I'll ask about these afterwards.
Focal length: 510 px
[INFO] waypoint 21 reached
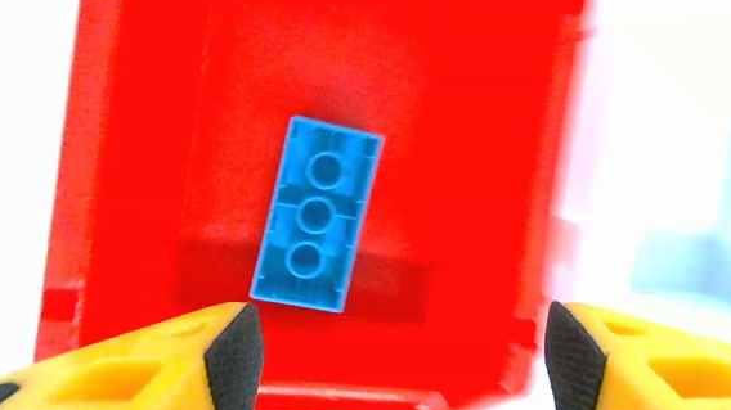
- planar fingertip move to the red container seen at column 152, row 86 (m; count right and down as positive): (-0.068, -0.025)
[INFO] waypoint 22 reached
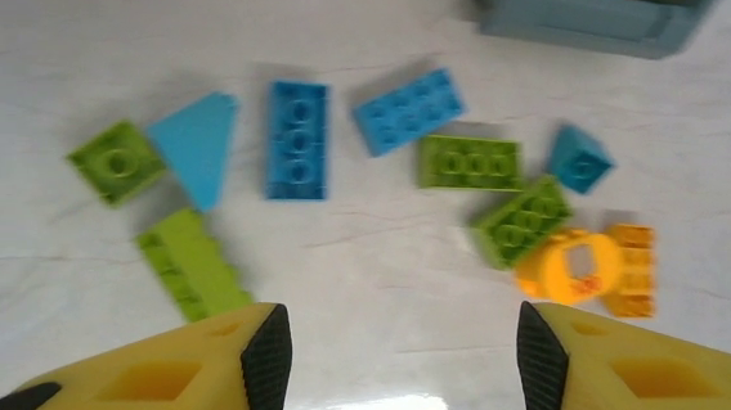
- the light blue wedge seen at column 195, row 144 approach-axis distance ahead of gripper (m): 0.146
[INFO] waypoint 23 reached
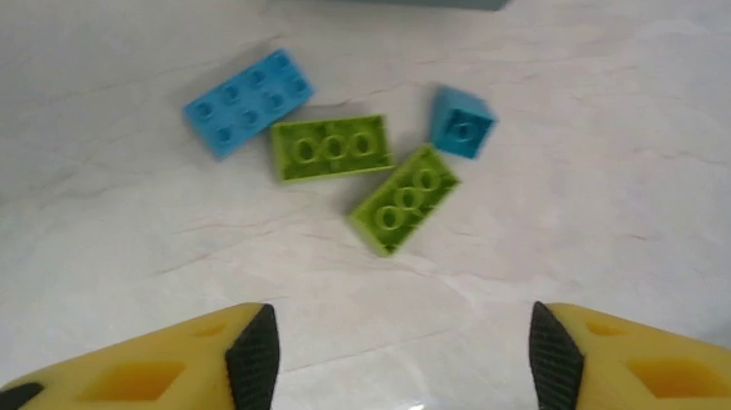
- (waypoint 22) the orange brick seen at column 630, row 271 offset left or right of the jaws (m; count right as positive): 0.157
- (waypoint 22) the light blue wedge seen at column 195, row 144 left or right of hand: left
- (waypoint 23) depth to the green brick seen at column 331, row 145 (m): 0.279
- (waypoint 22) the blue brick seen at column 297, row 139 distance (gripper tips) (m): 0.189
